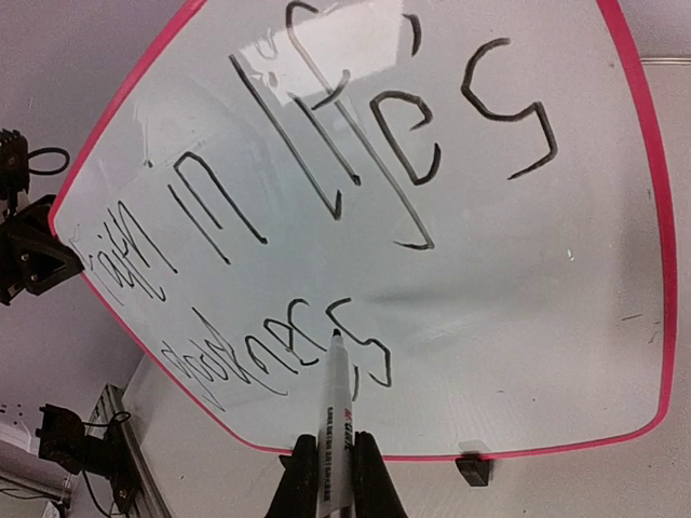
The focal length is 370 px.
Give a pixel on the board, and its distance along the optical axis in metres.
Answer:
(605, 356), 0.130 metres

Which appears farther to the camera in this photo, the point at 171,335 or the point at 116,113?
the point at 171,335

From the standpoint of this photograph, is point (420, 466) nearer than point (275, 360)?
No

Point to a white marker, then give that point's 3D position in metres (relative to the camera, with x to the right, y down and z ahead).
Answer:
[338, 422], at (0.000, 0.045, 0.097)

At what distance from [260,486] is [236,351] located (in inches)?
7.74

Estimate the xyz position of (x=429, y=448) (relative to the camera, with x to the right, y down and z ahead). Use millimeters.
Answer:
(59, 124, 217)

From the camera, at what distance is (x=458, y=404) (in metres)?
0.179

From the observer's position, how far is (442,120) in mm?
102

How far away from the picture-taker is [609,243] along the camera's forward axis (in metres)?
0.103

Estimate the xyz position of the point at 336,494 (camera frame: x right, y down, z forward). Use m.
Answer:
(-0.001, 0.053, 0.072)

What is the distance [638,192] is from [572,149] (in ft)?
0.091

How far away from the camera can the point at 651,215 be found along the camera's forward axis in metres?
0.091

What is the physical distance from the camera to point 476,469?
0.197 meters

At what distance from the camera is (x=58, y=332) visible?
55.6 cm

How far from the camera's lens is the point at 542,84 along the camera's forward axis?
3.33 inches

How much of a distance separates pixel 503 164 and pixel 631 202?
0.149ft

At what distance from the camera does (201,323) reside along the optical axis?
21.7 centimetres

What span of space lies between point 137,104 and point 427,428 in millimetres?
229

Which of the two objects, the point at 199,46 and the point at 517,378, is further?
the point at 517,378
